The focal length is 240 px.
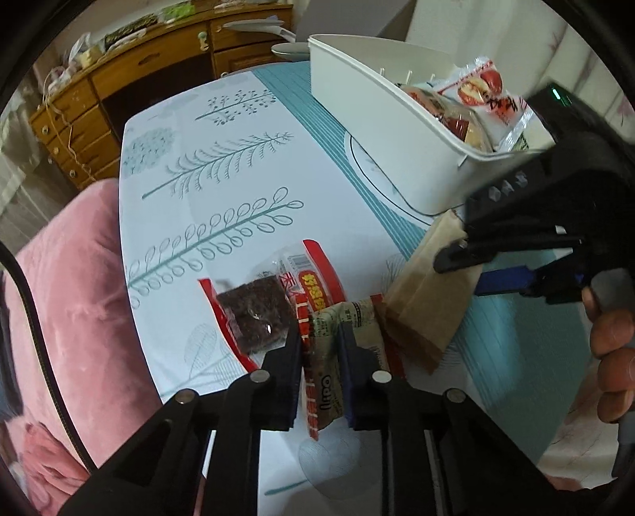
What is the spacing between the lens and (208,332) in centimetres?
14.8

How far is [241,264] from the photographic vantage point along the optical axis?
0.17 meters

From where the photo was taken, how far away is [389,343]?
15.3 centimetres

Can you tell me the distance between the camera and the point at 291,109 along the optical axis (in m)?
0.24

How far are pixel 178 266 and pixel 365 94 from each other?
0.21m

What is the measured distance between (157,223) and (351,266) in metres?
0.16

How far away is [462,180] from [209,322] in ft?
0.66

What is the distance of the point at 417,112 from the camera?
12.9 centimetres

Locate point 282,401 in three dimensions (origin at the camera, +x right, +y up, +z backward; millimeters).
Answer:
(-11, -44, -72)

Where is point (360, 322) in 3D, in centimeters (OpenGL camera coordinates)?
(2.5, -3.0, -13.3)

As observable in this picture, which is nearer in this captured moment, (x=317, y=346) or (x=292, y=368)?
(x=292, y=368)

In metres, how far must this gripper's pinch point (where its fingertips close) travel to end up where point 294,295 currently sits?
0.03

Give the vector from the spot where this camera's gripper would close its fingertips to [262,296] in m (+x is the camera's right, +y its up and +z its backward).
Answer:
(-0.032, 0.018, -0.012)

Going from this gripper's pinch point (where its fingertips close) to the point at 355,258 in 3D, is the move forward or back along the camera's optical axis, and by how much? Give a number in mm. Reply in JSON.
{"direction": "forward", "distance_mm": 46}

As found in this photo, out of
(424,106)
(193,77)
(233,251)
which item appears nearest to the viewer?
(233,251)

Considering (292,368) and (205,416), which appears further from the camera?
(292,368)

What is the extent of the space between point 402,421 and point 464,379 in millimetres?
134

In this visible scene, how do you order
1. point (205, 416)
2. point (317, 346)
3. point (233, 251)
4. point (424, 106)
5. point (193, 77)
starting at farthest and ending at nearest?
point (193, 77)
point (424, 106)
point (233, 251)
point (317, 346)
point (205, 416)

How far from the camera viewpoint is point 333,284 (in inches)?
6.35

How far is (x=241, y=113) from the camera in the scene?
238mm

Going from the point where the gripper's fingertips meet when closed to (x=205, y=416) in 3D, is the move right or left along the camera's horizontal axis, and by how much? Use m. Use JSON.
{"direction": "left", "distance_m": 0.036}

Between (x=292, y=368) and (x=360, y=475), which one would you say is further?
(x=360, y=475)

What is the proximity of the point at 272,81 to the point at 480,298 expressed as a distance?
37.3 cm

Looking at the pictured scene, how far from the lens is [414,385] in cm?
14.5

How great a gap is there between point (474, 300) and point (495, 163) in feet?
0.36

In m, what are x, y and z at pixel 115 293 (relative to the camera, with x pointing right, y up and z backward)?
(-0.328, -0.040, -0.300)

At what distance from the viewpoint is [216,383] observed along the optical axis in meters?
0.14
